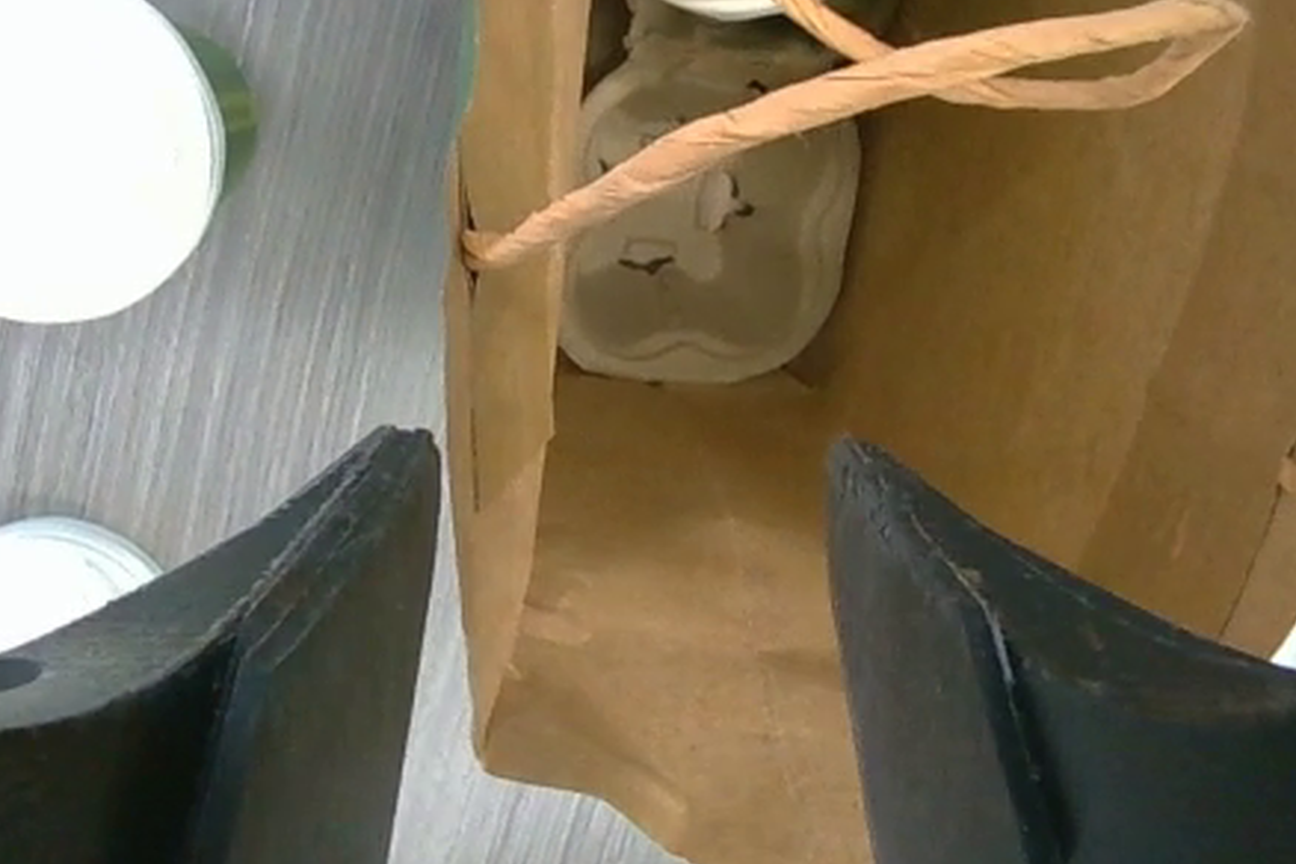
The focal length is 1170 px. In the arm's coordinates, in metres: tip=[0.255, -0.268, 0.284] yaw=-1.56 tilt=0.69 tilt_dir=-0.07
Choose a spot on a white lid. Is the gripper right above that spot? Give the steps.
White lid: pixel (31, 125)
Going straight down, the gripper lands at: (585, 216)
Offset right in the image ≈ -0.137 m
Offset up in the image ≈ 0.035 m
Image right, in the arm's axes = (cos(yaw), sin(yaw)) = (cos(-1.56), sin(-1.56)) = (0.011, -1.000)
Image up, in the arm's axes = (-sin(yaw), cos(yaw)) = (1.000, 0.011)
Move = offset right × image right + offset up × image up = -0.137 × (0.011, -1.000) + 0.035 × (1.000, 0.011) = (0.033, 0.137) m
Goal = tip + move = (0.255, -0.268) + (0.033, 0.137) = (0.288, -0.131) m
Distance to move = √(0.033² + 0.137²) = 0.141 m
Lined up (within 0.02 m)? 0.141 ≥ 0.02, so no
